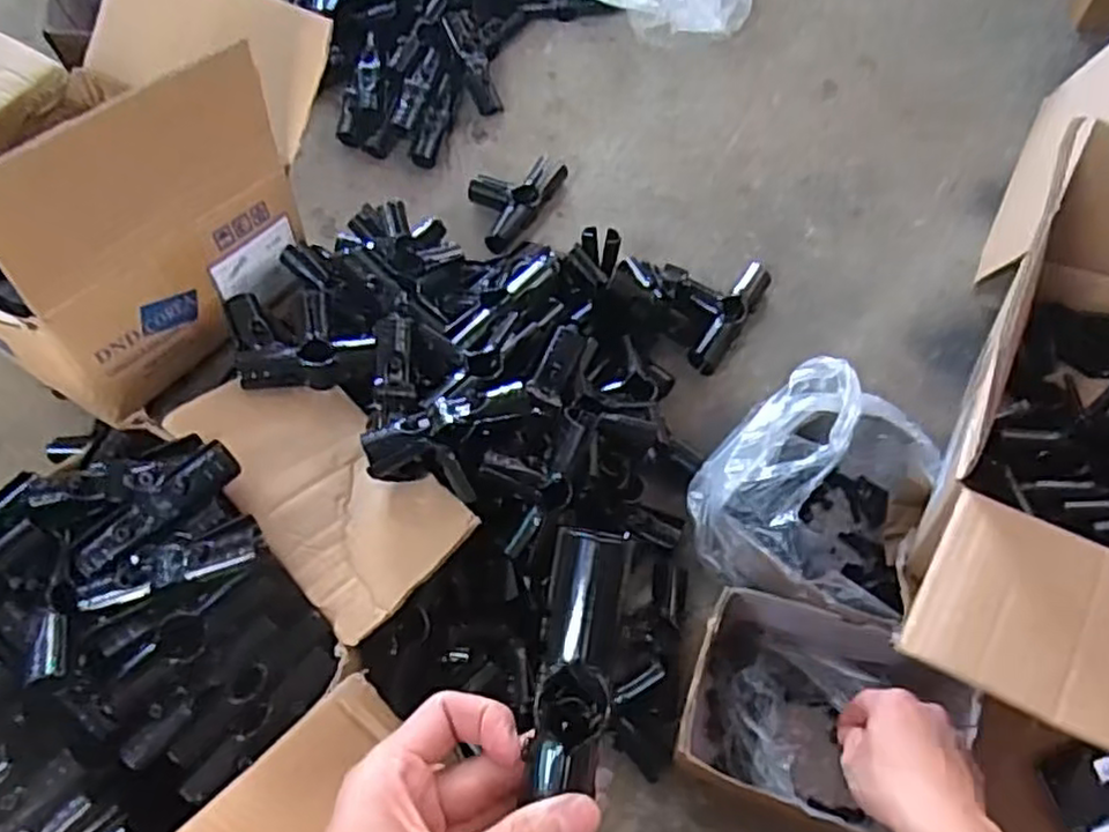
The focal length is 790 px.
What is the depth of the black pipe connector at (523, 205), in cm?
91.8
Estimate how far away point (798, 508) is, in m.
0.636
